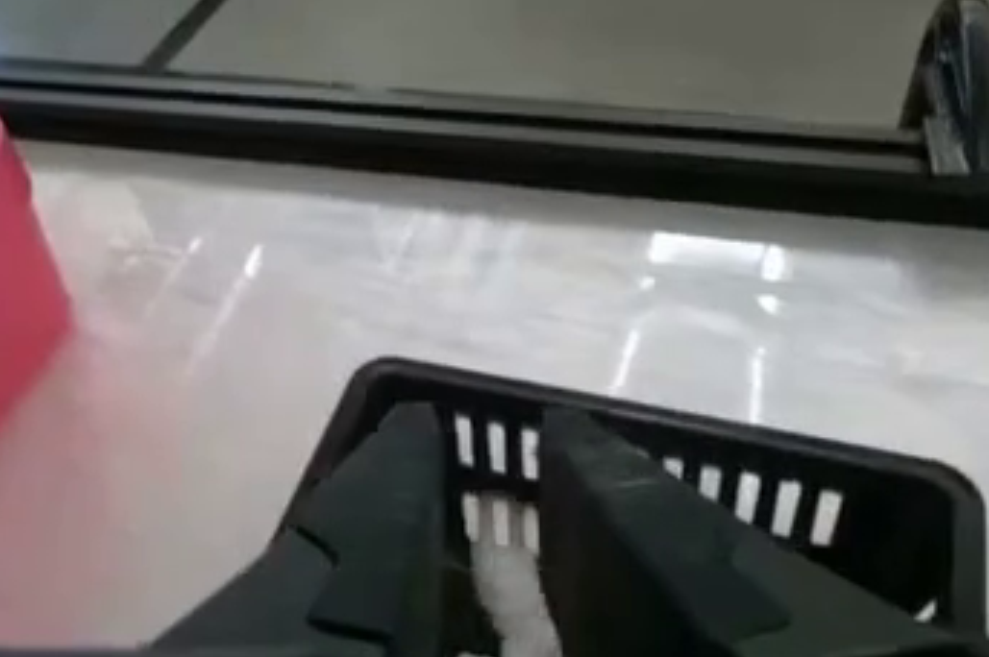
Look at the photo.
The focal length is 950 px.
tool-frame planar gripper move to the black bin near (800, 494) = Right: 6 cm / down: 4 cm
the white trinket near (503, 595) vertical alignment error from the tool axis, hand camera = Down: 7 cm
end effector approach distance the black bin near (800, 494) = 6 cm
